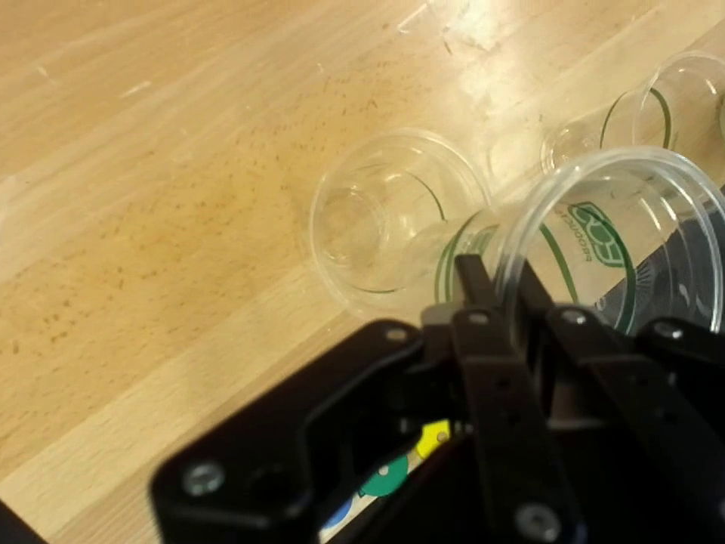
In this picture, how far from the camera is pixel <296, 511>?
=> approx. 3.0 inches
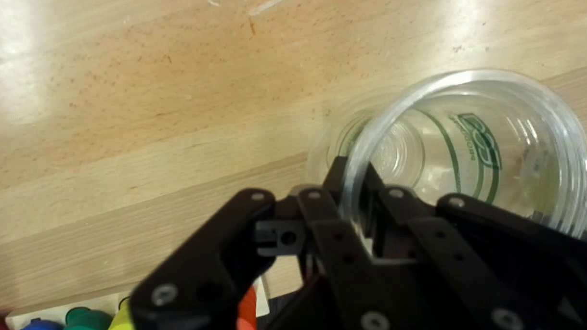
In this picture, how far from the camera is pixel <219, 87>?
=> approx. 10.9 inches
